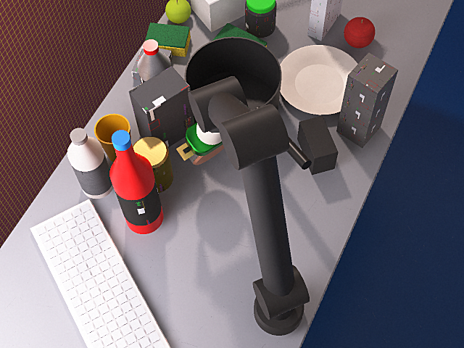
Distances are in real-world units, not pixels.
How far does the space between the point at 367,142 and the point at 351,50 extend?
0.249 m

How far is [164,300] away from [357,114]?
0.525 meters

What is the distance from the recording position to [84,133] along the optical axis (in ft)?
4.118

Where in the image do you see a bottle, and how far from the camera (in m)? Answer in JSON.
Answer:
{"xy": [89, 164], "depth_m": 1.289}

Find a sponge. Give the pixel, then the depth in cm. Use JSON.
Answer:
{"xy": [170, 38], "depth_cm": 155.9}

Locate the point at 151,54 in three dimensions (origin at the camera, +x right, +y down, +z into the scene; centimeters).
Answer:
(-15.7, -23.5, 134.6)

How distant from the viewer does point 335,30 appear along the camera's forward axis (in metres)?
1.608

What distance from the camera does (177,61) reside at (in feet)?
5.158

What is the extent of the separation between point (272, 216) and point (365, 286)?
3.683ft

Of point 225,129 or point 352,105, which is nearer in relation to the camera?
point 225,129

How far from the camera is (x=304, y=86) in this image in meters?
1.527

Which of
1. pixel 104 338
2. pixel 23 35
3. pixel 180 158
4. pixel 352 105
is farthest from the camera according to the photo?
pixel 23 35

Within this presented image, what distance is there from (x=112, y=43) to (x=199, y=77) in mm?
736

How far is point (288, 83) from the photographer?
1523 millimetres

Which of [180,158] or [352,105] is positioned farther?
[180,158]

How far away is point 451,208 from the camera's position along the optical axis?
2175 mm

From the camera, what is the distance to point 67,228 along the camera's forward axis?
1.359 meters

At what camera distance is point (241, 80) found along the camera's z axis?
5.048ft

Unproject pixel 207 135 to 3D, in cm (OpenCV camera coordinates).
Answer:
(-4.2, -6.7, 117.8)
